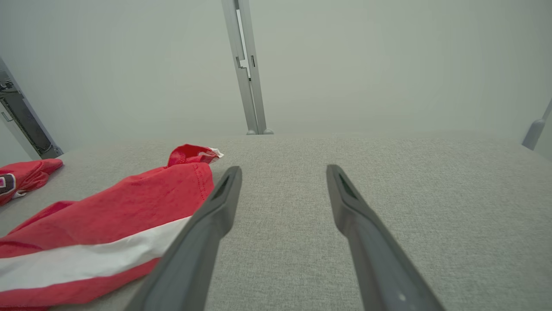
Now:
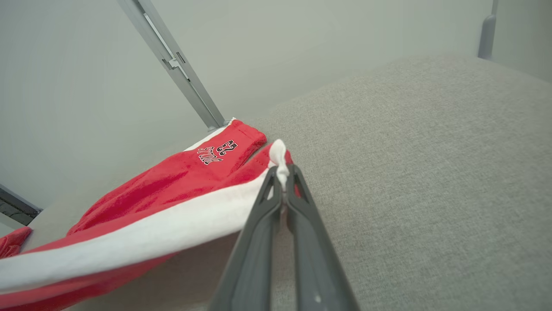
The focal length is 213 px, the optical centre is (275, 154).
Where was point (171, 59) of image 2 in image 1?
[243, 60]
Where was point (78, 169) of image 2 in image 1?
[111, 124]
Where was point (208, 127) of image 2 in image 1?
[248, 129]
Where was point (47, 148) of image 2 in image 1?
[93, 95]
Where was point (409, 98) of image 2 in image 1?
[483, 169]
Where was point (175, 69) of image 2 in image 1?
[243, 69]
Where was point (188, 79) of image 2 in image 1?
[249, 80]
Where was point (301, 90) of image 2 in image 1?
[347, 126]
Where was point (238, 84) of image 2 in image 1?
[293, 101]
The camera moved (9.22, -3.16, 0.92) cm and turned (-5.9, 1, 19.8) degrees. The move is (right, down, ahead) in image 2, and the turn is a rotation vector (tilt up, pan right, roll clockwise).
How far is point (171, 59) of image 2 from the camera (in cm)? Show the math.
In image 1: (243, 60)
Lens distortion: small
Without the rotation = (243, 60) rotated by (5.9, -1, -19.8) degrees = (202, 51)
Parallax in x = 202 - 171 = 31 px
Pixels from centre = 202 - 275 = -73 px
Depth = (focal length · move right - pixels from centre · move ahead) / parallax = (213 · 9.22 - (-73) · 0.92) / 31 = (1963.86 - (-67.16)) / 31 = 2031.02 / 31 = 65.5 cm
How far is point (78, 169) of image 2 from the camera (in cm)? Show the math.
In image 1: (111, 124)
Lens distortion: too large to triangulate
Depth by eye ≈ 85.9 cm
